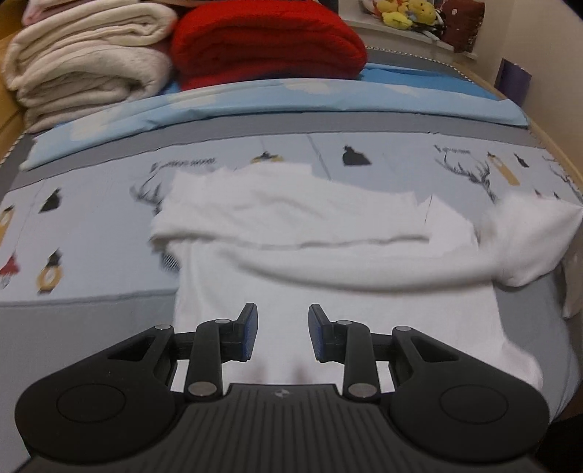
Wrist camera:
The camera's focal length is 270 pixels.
In this image, the depth of point [277, 91] is roughly sixty-two centimetres.
Point [201, 336] lies at a distance from point [102, 132] of about sixty-seven centimetres.
The distance between the lens and point [102, 132] is fifty-one centimetres.
Depth-wise, of point [201, 336] and point [350, 246], the nearer is point [201, 336].
The z-distance from the camera to point [203, 62] is sixty-one centimetres.
The range from the camera to point [245, 36] is fifty-six centimetres.
